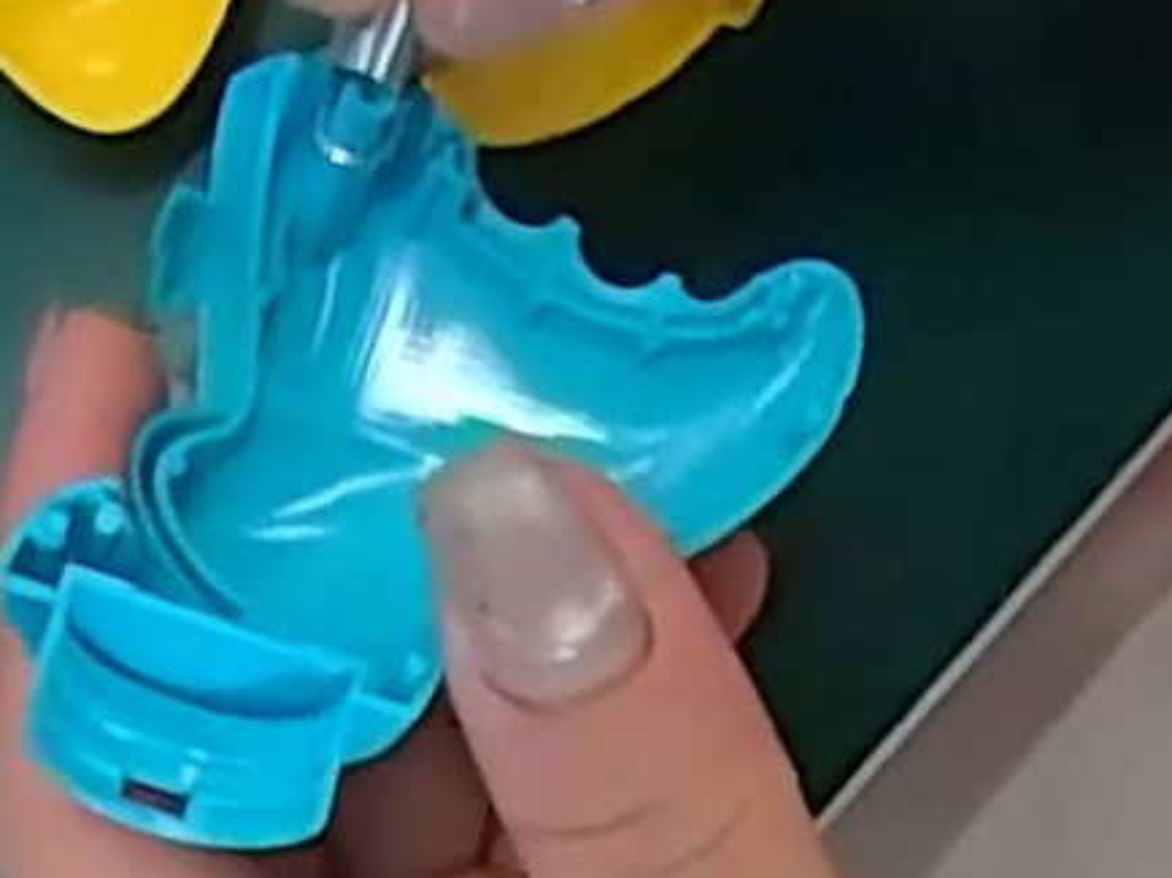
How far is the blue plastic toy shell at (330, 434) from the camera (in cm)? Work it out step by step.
Edges: (431, 99), (102, 816)
Actual size ~ 6.3 cm
Size in pixels = sqrt((431 - 102)**2 + (816 - 99)**2) = 789 px
Focal length ~ 2160 px
Distance from the camera = focal length * actual size / size in pixels = 2160 * 6.3 / 789 = 17.2 cm
